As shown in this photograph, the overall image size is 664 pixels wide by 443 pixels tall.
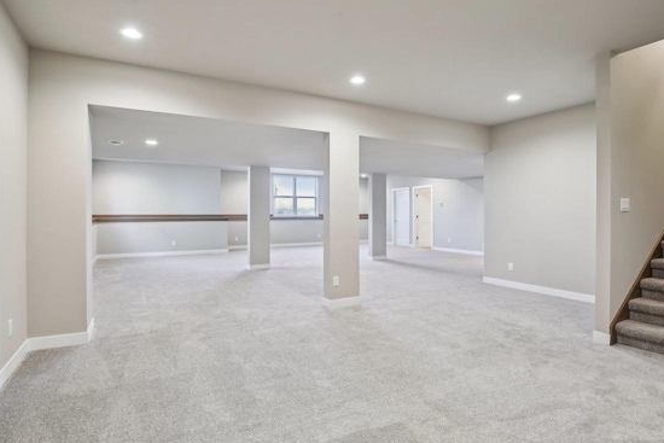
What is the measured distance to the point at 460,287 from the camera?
18.8ft

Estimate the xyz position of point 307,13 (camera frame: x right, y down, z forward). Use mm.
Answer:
(-178, -1490, 2622)

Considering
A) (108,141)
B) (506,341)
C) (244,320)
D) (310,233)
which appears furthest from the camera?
(310,233)

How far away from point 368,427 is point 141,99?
3.41 meters

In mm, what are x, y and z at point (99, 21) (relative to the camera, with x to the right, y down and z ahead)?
(-1713, -1477, 2694)

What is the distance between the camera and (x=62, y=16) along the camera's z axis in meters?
2.63

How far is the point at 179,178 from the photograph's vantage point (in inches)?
398

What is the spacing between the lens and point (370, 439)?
1866 millimetres

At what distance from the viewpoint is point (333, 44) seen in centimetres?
309

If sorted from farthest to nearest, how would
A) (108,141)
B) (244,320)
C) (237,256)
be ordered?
(237,256)
(108,141)
(244,320)

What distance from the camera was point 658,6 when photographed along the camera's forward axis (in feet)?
8.28

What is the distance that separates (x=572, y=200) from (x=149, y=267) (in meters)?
7.84

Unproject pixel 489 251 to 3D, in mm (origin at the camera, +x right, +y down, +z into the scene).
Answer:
(2640, 506, 6138)

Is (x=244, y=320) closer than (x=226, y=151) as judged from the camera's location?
Yes

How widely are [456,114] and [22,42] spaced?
192 inches

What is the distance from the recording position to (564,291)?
5.04 meters

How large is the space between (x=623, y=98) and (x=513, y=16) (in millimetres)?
1568

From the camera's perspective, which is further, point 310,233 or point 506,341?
point 310,233

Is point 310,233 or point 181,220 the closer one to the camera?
point 181,220

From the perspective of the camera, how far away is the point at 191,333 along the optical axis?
3.59 m

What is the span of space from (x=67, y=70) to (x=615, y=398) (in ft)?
15.9

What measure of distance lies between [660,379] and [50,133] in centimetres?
512

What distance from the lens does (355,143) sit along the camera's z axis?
4.68 metres
